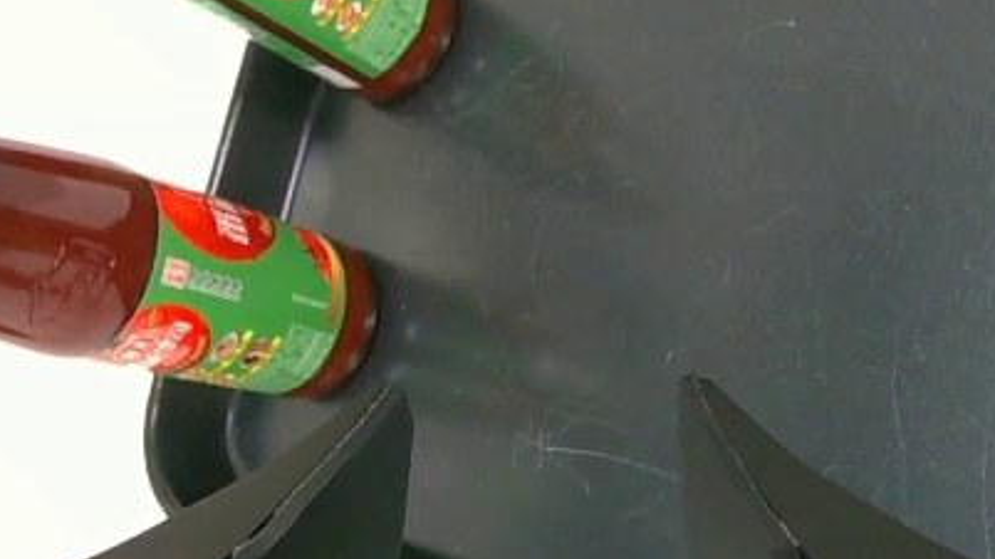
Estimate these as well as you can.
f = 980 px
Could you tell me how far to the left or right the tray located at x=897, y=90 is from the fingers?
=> right by 8.5 centimeters
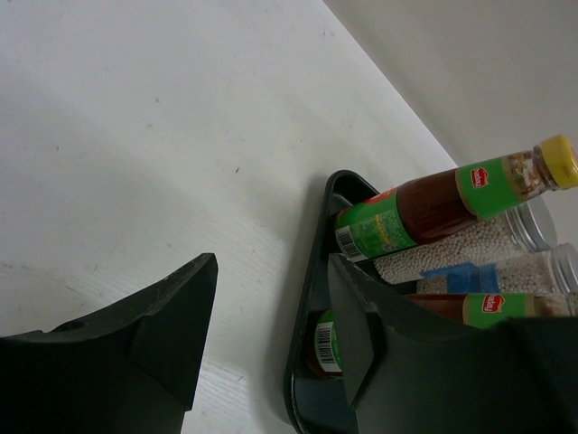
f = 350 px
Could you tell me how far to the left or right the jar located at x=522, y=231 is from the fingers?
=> right by 18.9 centimeters
